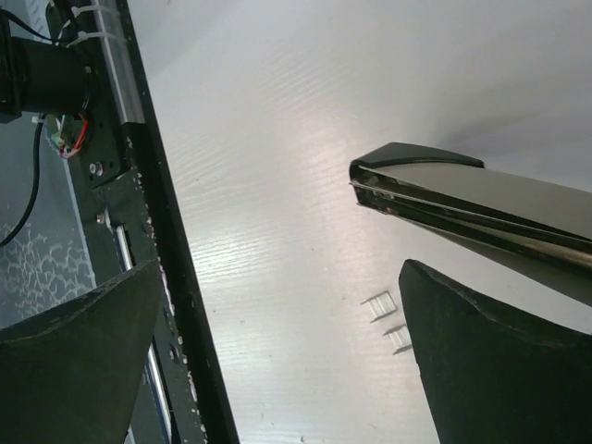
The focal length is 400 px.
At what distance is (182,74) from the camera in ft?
1.032

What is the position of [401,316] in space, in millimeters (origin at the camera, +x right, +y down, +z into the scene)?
(62, 55, 234)

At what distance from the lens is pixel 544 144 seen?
0.607ft

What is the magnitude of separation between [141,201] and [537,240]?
32.5 cm

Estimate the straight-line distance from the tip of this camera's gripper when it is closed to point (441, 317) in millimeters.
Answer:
61

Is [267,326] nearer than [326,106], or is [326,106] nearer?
[326,106]

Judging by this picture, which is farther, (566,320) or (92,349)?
(566,320)

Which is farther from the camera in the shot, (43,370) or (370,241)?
(370,241)

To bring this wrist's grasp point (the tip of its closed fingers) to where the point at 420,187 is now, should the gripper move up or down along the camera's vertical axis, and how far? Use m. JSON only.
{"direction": "up", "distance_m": 0.030}

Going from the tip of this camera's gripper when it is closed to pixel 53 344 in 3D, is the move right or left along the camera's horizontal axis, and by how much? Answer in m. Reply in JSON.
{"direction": "left", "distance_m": 0.042}

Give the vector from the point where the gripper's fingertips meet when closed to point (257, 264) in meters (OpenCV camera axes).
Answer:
(-0.022, 0.014, 0.144)

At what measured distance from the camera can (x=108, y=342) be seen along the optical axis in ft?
0.332

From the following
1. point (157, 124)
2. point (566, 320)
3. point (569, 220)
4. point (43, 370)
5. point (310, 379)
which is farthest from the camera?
point (157, 124)

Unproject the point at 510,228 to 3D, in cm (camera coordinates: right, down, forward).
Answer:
(6.5, 0.2, 12.2)

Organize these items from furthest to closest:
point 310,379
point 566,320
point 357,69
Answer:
point 310,379 > point 357,69 > point 566,320

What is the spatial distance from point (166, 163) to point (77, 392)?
28.1 cm

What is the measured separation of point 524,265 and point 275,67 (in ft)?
0.656

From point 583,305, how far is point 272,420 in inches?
8.79

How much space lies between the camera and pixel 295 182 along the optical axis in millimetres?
266

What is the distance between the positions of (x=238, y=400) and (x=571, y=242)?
283 mm

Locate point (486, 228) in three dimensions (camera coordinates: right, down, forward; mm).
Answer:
(61, 2, 129)

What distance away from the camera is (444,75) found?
20.5 centimetres

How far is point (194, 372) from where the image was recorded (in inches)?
13.85

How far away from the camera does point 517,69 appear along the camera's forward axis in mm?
187

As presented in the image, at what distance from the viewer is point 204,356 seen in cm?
34.7

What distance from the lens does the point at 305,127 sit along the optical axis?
25.6 cm

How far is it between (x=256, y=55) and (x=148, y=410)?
13.73 inches
